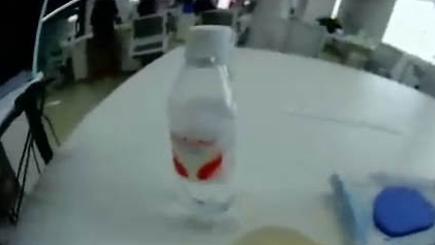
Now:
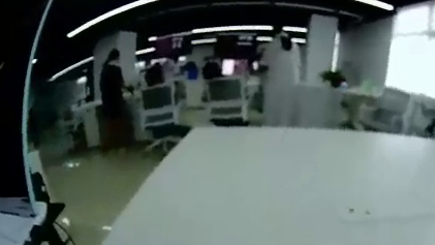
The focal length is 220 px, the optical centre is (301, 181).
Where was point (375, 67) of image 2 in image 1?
[375, 22]
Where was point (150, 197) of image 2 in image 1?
[126, 92]
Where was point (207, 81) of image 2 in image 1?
[200, 12]
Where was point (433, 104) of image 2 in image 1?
[425, 67]
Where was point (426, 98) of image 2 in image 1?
[419, 60]
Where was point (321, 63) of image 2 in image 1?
[321, 9]
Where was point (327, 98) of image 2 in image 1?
[312, 34]
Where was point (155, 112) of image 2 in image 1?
[145, 41]
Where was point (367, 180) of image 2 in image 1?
[327, 94]
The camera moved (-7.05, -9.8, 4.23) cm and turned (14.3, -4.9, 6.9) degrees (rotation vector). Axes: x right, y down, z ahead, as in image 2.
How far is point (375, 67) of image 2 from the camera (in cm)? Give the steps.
Match in image 1: (375, 22)
Lens distortion: too large to triangulate
Estimated depth ≈ 425.6 cm
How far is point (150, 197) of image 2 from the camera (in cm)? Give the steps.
Match in image 1: (126, 92)
Lens distortion: too large to triangulate
Estimated depth ≈ 39.7 cm
